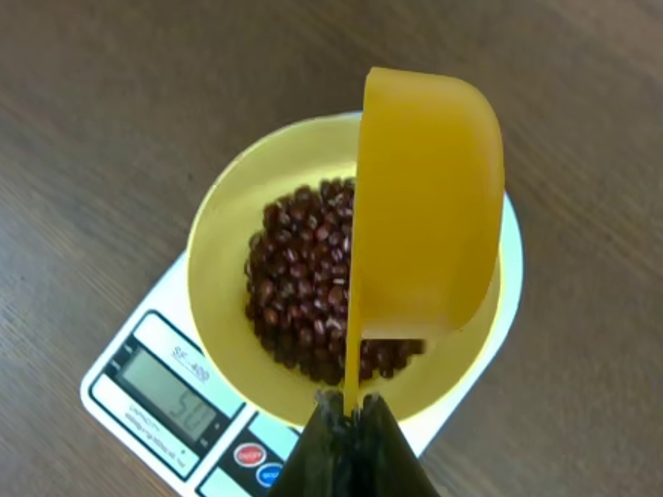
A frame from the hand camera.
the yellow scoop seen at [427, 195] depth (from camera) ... 3.9 in.
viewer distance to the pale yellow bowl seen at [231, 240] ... 8.3 in.
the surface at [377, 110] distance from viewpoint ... 4.1 in.
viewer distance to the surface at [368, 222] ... 3.9 in.
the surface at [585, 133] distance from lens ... 10.7 in.
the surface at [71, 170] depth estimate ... 11.4 in.
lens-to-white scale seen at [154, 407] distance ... 9.7 in.
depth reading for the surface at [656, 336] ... 9.9 in.
